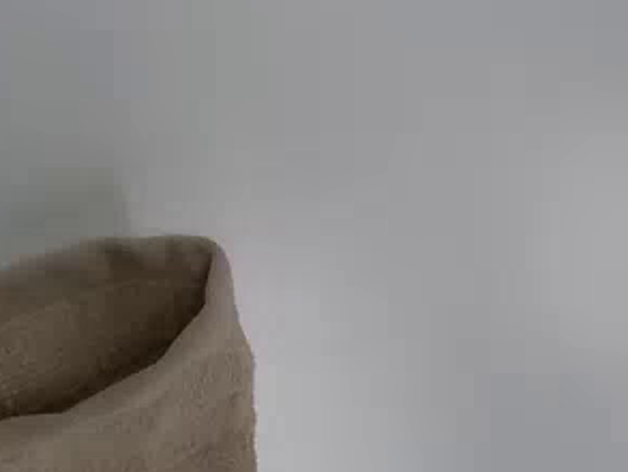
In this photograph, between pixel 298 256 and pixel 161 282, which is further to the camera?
pixel 298 256

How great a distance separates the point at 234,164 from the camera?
0.833ft

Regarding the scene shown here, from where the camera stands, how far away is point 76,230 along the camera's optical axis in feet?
0.731

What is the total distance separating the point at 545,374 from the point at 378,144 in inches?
7.97

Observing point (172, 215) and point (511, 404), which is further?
point (511, 404)

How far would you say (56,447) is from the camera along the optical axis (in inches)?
9.13

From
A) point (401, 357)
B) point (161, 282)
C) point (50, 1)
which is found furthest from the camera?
point (401, 357)

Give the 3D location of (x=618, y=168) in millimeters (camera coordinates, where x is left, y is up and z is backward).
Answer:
(-154, 34, -434)

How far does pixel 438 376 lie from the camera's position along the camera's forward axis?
371 mm

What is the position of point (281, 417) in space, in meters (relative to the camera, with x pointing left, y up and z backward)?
(0.012, -0.066, -0.305)

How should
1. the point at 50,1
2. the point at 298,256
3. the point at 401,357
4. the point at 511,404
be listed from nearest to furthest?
1. the point at 50,1
2. the point at 298,256
3. the point at 401,357
4. the point at 511,404

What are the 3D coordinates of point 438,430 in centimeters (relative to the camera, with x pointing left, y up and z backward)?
(-5.6, -8.9, -38.4)

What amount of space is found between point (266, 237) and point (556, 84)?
16.8 centimetres

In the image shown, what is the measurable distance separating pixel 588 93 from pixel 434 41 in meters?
0.121

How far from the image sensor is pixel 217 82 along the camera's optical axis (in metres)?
0.240

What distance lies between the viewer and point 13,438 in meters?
0.223

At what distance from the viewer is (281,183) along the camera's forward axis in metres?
0.270

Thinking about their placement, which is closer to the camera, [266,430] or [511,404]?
[266,430]

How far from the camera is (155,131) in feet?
0.755

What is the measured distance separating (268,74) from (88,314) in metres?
0.088

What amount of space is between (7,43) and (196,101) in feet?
0.189

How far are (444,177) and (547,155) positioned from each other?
0.074 meters

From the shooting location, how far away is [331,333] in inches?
12.24
